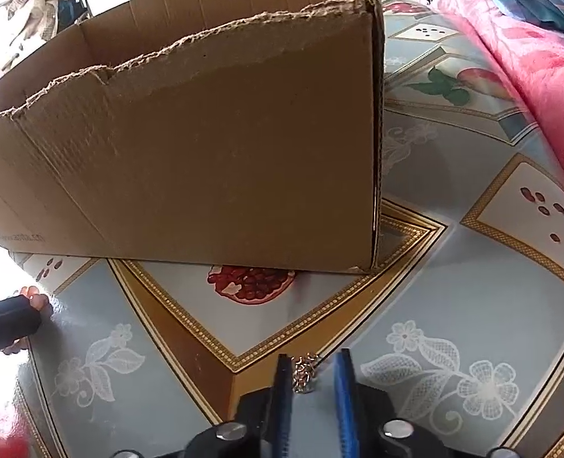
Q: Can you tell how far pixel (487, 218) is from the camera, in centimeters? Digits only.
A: 14.3
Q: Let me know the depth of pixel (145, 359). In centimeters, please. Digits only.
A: 14.7
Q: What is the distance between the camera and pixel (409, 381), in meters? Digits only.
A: 0.112
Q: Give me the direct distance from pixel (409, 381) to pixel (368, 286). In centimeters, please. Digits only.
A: 4.7
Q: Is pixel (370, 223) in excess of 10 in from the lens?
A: No
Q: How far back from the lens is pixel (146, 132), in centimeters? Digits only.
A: 11.0
